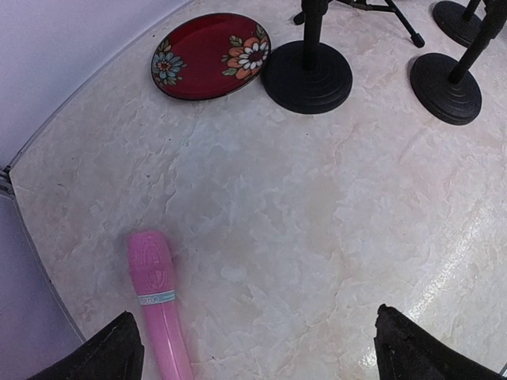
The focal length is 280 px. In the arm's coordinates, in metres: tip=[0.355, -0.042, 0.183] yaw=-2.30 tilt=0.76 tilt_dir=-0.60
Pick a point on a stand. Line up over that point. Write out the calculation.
Stand: at (306, 77)
Spot straight below the gripper: (277, 293)
Error right in the picture ≈ 0.044 m
Error up in the picture ≈ 0.234 m
Picture right, in the arm's axes = (cos(yaw), sin(yaw)) = (cos(-2.30), sin(-2.30)) = (-0.666, -0.746)
Picture up, in the arm's axes = (-sin(yaw), cos(yaw)) = (0.746, -0.666)
Move = error right × picture right + error up × picture up = 0.044 × (-0.666, -0.746) + 0.234 × (0.746, -0.666) = (0.145, -0.189) m
Goal = tip + move = (0.355, -0.042) + (0.145, -0.189) = (0.500, -0.231) m
Distance to move = √(0.145² + (-0.189)²) = 0.238 m
Lined up before moving (within 0.02 m)? 0.238 ≥ 0.02, so no
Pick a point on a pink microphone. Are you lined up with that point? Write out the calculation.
Pink microphone: at (152, 272)
Spot straight below the gripper: (277, 293)
Error right in the picture ≈ -0.112 m
Error up in the picture ≈ 0.020 m
Picture right, in the arm's axes = (cos(yaw), sin(yaw)) = (cos(-2.30), sin(-2.30)) = (-0.666, -0.746)
Picture up, in the arm's axes = (-sin(yaw), cos(yaw)) = (0.746, -0.666)
Move = error right × picture right + error up × picture up = -0.112 × (-0.666, -0.746) + 0.020 × (0.746, -0.666) = (0.090, 0.070) m
Goal = tip + move = (0.355, -0.042) + (0.090, 0.070) = (0.445, 0.028) m
Distance to move = √(0.090² + 0.070²) = 0.114 m
Lined up (within 0.02 m)? 0.114 ≥ 0.02, so no
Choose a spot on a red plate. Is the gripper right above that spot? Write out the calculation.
Red plate: at (217, 51)
Spot straight below the gripper: (277, 293)
Error right in the picture ≈ -0.066 m
Error up in the picture ≈ 0.298 m
Picture right, in the arm's axes = (cos(yaw), sin(yaw)) = (cos(-2.30), sin(-2.30)) = (-0.666, -0.746)
Picture up, in the arm's axes = (-sin(yaw), cos(yaw)) = (0.746, -0.666)
Move = error right × picture right + error up × picture up = -0.066 × (-0.666, -0.746) + 0.298 × (0.746, -0.666) = (0.266, -0.149) m
Goal = tip + move = (0.355, -0.042) + (0.266, -0.149) = (0.621, -0.191) m
Distance to move = √(0.266² + (-0.149)²) = 0.305 m
Lined up (within 0.02 m)? 0.305 ≥ 0.02, so no
